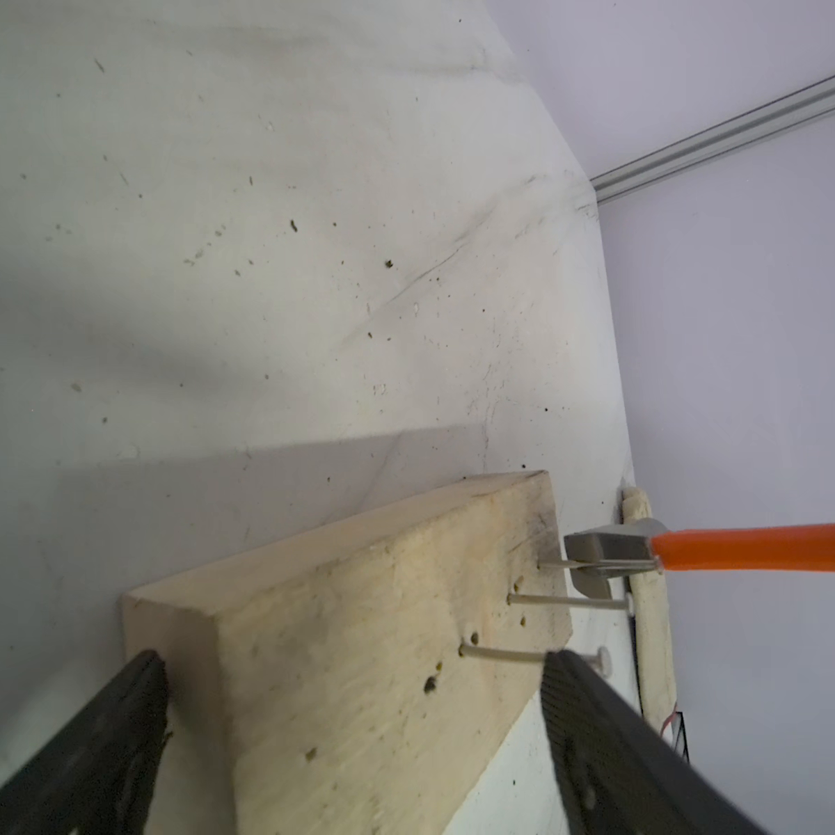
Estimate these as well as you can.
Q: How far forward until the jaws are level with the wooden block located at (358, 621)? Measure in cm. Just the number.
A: 1.8
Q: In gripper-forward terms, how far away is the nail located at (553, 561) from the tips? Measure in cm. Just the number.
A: 10.8
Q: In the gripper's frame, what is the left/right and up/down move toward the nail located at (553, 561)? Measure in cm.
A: right: 9.1, down: 7.4
